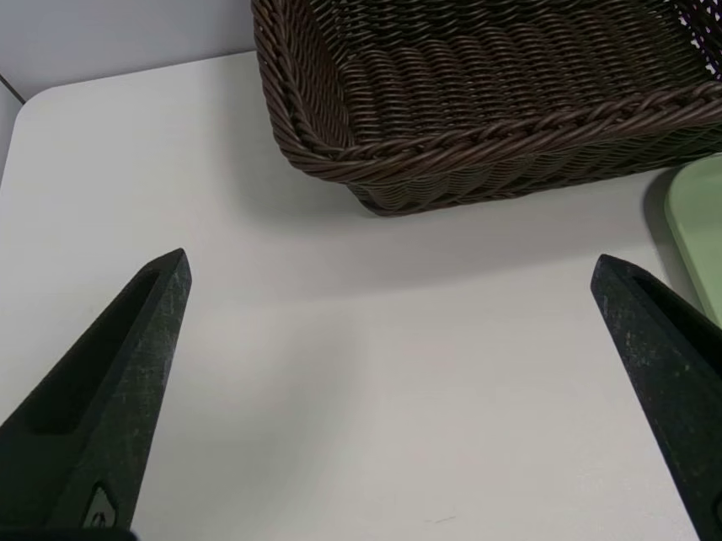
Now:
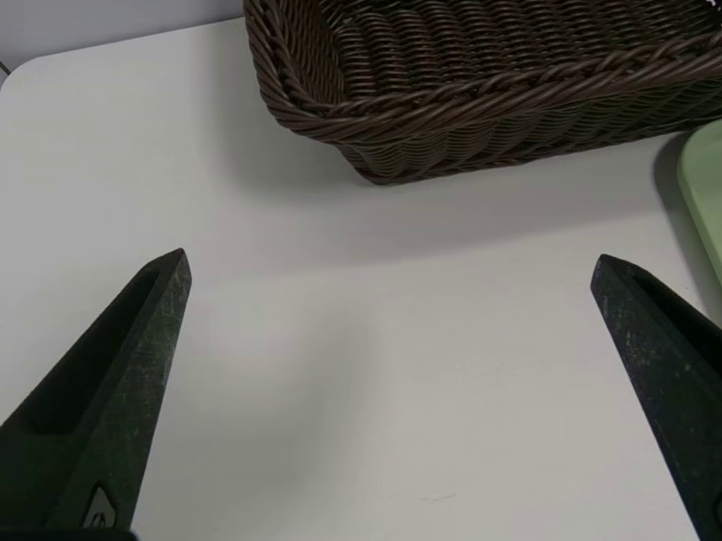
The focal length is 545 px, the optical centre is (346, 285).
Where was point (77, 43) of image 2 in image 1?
[90, 74]
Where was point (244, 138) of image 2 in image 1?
[252, 169]
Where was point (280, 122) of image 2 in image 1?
[293, 164]
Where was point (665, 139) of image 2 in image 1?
[653, 174]
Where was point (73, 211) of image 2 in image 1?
[86, 238]
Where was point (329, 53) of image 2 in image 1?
[335, 89]
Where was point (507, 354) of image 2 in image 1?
[505, 380]
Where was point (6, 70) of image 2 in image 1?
[21, 99]
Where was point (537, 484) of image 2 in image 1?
[534, 507]
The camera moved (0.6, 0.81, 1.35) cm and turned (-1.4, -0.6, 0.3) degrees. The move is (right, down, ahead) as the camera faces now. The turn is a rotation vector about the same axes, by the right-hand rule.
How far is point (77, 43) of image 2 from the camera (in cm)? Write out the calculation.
In image 1: (90, 74)
Lens distortion: small
Without the rotation = (90, 74) rotated by (1.4, 0.6, -0.3) degrees = (93, 61)
Parallax in y = 61 − 43 = 18 px
Pixels from centre = 61 − 285 = -224 px
Depth = (focal length × move down − pixels from centre × move ahead) / parallax = (545 × 0.81 − (-224) × 1.35) / 18 = (441.45 − (-302.4)) / 18 = 743.85 / 18 = 41.3 cm
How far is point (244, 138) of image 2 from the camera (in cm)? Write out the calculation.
In image 1: (252, 169)
Lens distortion: small
Without the rotation = (252, 169) rotated by (1.4, 0.6, -0.3) degrees = (257, 156)
Parallax in y = 156 − 138 = 18 px
Pixels from centre = 156 − 285 = -129 px
Depth = (focal length × move down − pixels from centre × move ahead) / parallax = (545 × 0.81 − (-129) × 1.35) / 18 = (441.45 − (-174.15)) / 18 = 615.6 / 18 = 34.2 cm
